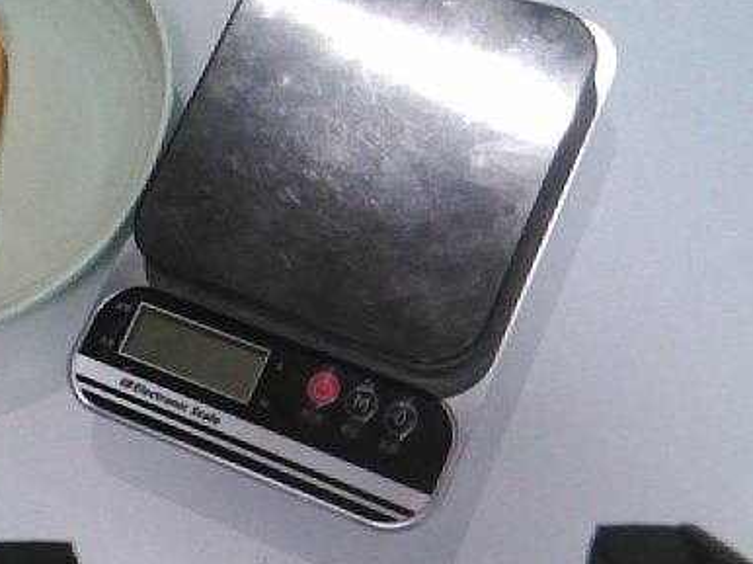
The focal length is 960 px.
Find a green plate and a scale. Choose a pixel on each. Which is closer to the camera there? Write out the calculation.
Green plate: pixel (88, 92), depth ≈ 41.3 cm
Scale: pixel (301, 321), depth ≈ 33.6 cm
Depths: 33.6 < 41.3
Closer to the camera: scale
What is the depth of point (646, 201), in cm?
36.6
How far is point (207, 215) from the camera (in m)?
0.35
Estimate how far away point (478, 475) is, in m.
0.35
